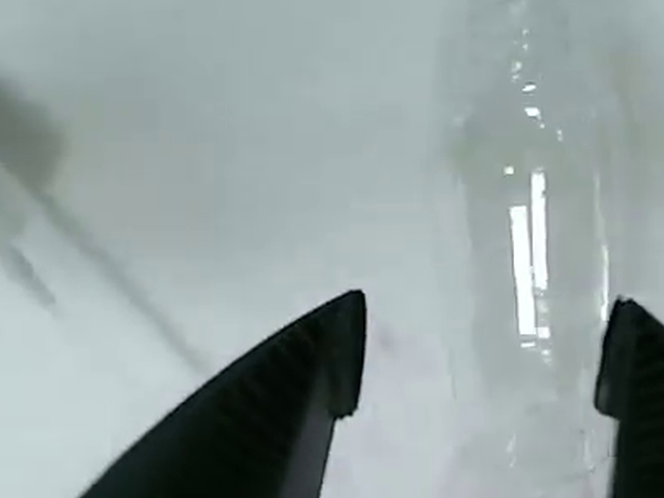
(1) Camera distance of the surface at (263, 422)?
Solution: Roughly 10.8 cm from the viewpoint.
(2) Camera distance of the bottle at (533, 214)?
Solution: Roughly 19.4 cm from the viewpoint.
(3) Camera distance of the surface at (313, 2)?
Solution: Roughly 16.9 cm from the viewpoint.
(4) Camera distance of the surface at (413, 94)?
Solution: Roughly 18.0 cm from the viewpoint.
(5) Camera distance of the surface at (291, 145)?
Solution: Roughly 18.4 cm from the viewpoint.
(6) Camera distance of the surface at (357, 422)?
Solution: Roughly 21.8 cm from the viewpoint.
